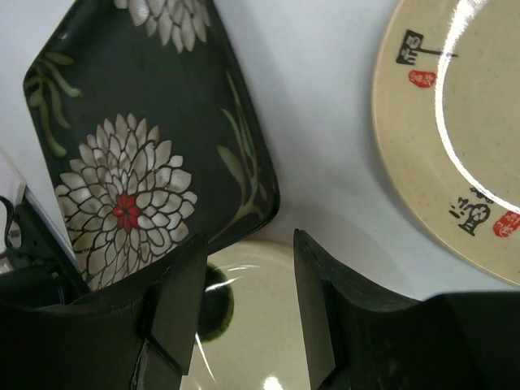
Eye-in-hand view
Does aligning the hand with the black plate @ (155, 138) involve moving right? Return a boolean.
false

Does this frame include the red-marked plate? Return a boolean.
true

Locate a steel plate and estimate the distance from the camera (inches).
not visible

